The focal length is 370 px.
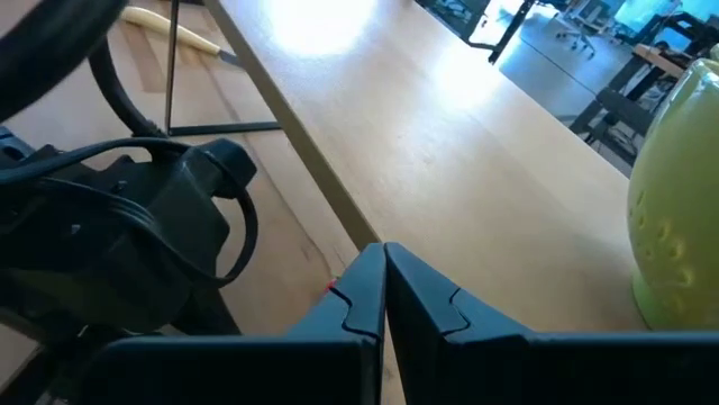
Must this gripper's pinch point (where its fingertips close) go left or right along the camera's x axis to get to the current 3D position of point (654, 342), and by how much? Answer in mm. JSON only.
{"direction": "right", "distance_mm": 18}

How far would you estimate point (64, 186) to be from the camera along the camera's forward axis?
0.121 meters

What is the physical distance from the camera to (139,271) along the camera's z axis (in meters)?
0.127

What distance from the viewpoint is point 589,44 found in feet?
11.249

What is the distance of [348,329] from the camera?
6.0 cm

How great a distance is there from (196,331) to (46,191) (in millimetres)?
113

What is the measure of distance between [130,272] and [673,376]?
139 mm

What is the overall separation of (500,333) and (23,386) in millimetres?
175

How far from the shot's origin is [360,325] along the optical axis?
61mm

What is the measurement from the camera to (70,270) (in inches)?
4.35

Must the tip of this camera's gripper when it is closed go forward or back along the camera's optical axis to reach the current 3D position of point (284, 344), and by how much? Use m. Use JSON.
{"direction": "back", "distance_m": 0.075}

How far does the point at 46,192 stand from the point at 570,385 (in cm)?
15.2

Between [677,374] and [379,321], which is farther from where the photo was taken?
[379,321]

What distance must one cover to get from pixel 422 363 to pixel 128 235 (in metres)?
0.101

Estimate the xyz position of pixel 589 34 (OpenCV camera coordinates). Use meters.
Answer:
(2.214, -1.583, 3.411)

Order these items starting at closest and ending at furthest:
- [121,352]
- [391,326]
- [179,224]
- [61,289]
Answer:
[121,352], [391,326], [61,289], [179,224]

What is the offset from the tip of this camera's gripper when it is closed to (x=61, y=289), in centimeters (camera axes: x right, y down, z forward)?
(-10.7, 1.0, 0.9)

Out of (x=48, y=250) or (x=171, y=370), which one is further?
(x=48, y=250)

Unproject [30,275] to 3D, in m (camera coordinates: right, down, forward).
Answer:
(-0.102, 0.023, 0.114)

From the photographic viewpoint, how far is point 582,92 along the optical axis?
311.2cm

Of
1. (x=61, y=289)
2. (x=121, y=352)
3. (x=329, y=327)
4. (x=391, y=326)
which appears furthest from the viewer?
(x=61, y=289)

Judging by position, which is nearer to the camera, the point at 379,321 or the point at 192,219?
the point at 379,321

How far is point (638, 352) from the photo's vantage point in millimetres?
35

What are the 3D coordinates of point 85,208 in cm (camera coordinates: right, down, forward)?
(-8.7, 0.2, 11.7)

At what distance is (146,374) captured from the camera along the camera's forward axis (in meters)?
0.035

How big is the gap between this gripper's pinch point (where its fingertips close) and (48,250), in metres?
0.106
